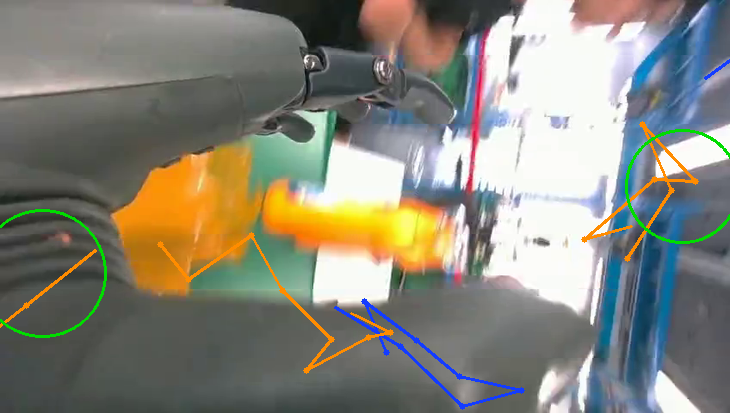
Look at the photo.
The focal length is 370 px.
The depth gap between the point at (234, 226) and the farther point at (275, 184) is 95 mm.
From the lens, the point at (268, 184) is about 619 mm away.
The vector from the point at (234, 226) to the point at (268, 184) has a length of 106 mm.
